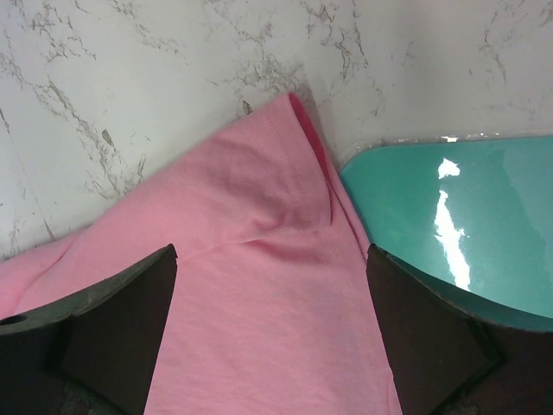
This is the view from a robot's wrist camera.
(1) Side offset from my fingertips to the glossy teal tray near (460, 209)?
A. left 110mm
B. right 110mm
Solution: B
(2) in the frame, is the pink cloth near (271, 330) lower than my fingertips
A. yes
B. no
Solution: A
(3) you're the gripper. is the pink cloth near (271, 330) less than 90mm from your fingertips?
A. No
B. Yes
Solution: A
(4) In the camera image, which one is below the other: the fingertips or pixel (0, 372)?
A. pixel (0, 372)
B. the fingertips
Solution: A
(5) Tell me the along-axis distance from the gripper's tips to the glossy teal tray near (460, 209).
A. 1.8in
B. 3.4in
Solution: A
